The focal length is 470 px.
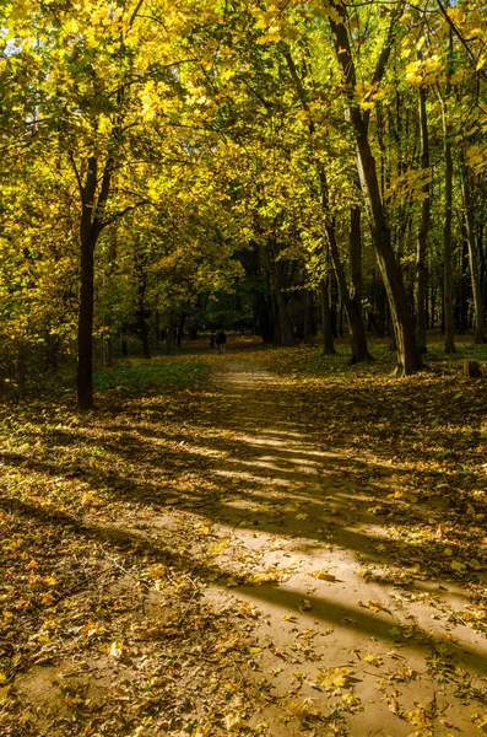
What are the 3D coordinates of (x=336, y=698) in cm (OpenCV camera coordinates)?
(64, 225, 324)

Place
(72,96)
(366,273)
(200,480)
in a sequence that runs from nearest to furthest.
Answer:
(72,96), (200,480), (366,273)

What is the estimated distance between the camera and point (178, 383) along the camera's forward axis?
15.8 metres

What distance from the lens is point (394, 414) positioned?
960 cm

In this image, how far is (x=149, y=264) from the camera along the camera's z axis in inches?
933

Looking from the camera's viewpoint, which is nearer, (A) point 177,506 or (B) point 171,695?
(B) point 171,695

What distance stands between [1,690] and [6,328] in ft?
39.1

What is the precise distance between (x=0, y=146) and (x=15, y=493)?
16.5 ft

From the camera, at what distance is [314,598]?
14.1ft

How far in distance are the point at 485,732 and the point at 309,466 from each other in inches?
185

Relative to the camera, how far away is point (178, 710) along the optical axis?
3.25 metres

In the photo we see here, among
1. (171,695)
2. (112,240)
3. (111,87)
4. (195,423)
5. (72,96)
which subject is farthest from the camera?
(112,240)

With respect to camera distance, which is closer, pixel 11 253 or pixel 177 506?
pixel 177 506

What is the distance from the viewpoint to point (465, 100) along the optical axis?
11250 millimetres

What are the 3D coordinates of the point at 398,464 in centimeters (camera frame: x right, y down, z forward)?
(235, 147, 723)

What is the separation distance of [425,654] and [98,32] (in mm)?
8201

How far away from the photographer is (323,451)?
8141 mm

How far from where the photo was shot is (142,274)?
2455 centimetres

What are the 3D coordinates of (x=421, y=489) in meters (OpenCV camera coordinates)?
(2.37, 1.61, 6.34)

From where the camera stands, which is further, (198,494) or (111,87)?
(111,87)

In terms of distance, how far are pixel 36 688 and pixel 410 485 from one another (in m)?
4.91

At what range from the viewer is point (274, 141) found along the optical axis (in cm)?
887

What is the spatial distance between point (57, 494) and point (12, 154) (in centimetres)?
542
